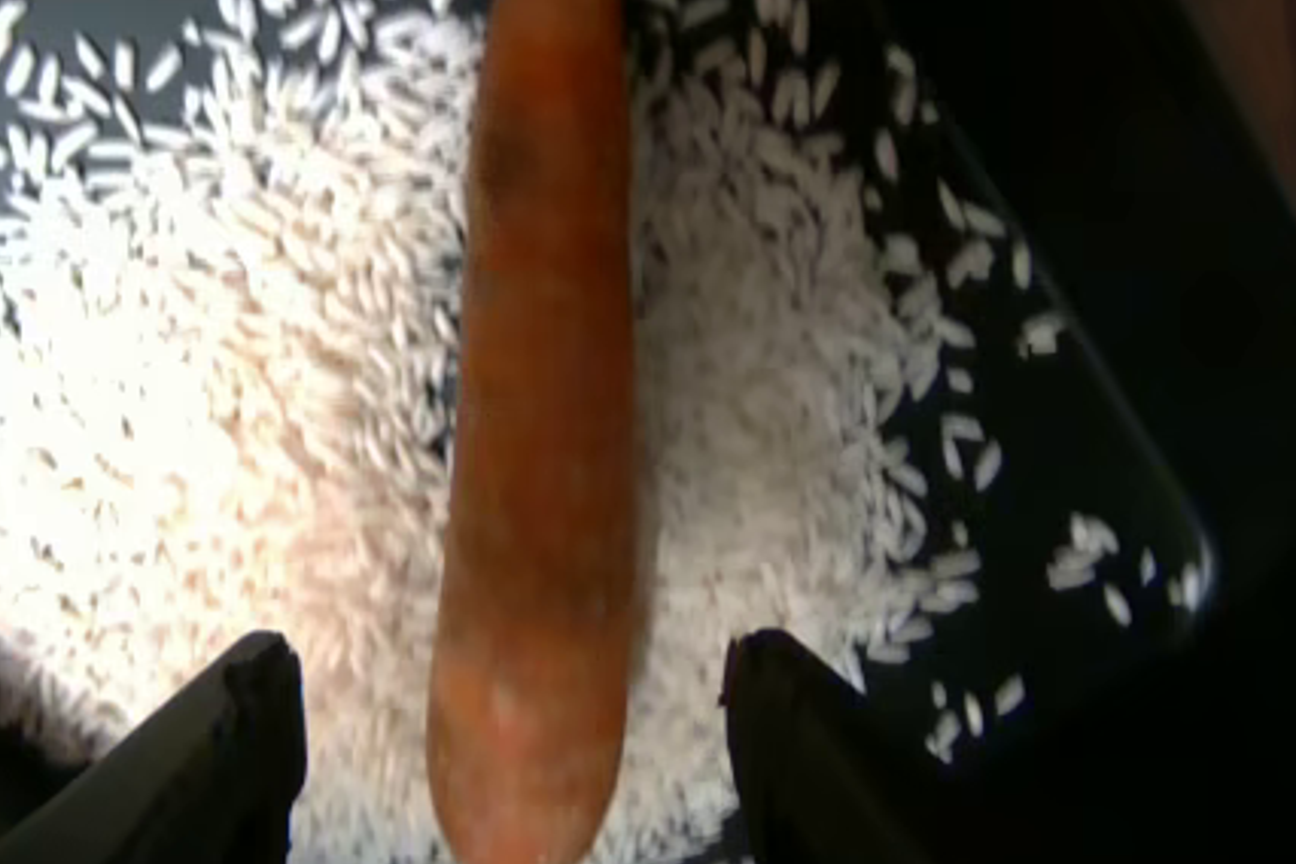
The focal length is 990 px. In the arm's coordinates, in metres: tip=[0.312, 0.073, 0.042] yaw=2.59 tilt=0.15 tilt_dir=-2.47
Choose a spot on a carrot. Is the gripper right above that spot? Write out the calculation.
Carrot: at (543, 533)
Going straight down, the gripper lands at: (487, 548)
Error right in the image: about 0.006 m
Error up in the image: about 0.003 m
Image right, in the arm's axes = (cos(yaw), sin(yaw)) = (cos(2.59), sin(2.59)) = (-0.852, 0.524)
Image up, in the arm's axes = (-sin(yaw), cos(yaw)) = (-0.524, -0.852)
Move = error right * image right + error up * image up = 0.006 * (-0.852, 0.524) + 0.003 * (-0.524, -0.852) = (-0.007, 0.001) m
Goal = tip + move = (0.312, 0.073) + (-0.007, 0.001) = (0.305, 0.074) m
Length of the move = sqrt((-0.007)^2 + 0.001^2) = 0.007 m
Lined up (within 0.02 m)? 0.007 < 0.02, so yes
